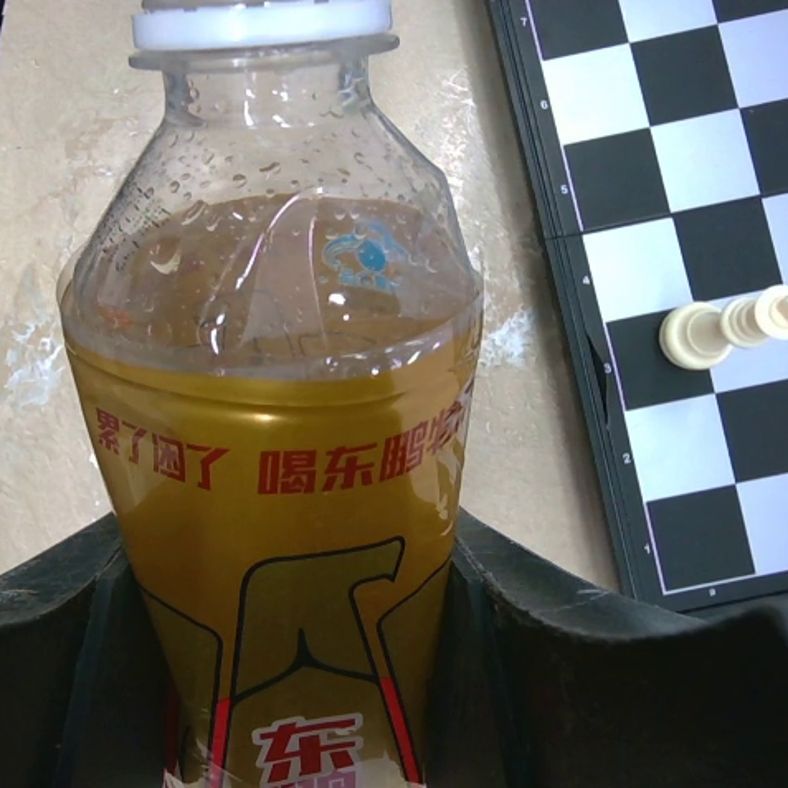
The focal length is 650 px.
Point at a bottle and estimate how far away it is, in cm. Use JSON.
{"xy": [270, 299], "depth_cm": 6.8}
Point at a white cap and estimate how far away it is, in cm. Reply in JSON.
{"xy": [298, 20], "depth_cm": 6.6}
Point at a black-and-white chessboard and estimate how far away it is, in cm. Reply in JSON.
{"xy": [666, 106], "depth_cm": 25.4}
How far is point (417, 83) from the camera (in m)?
0.279
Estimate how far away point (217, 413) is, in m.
0.068
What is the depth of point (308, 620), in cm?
8.0
